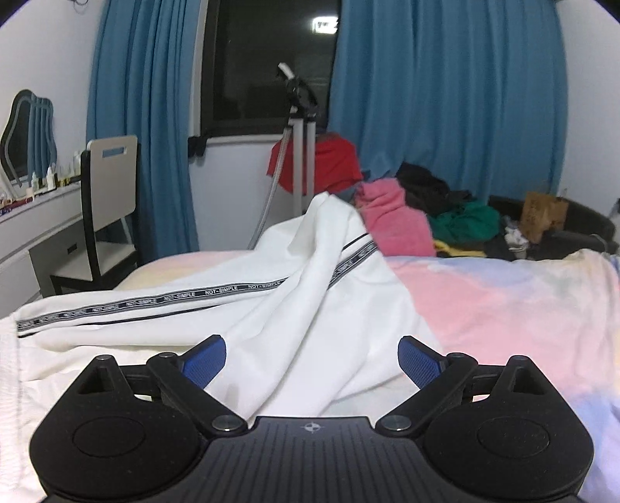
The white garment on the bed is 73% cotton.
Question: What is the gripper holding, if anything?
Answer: The gripper's jaws are open and it doesn't appear to be holding anything.

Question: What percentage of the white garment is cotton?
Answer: The white garment is 73% cotton.

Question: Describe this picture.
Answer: A black two-jawed gripper faces a white garment with black striped trim lying on a pastel bed, with a chair, blue curtains and a pile of clothes behind it.

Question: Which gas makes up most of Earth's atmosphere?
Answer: Nitrogen

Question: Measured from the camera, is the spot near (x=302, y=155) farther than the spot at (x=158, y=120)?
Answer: No

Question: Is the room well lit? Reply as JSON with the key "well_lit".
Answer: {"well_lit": true}

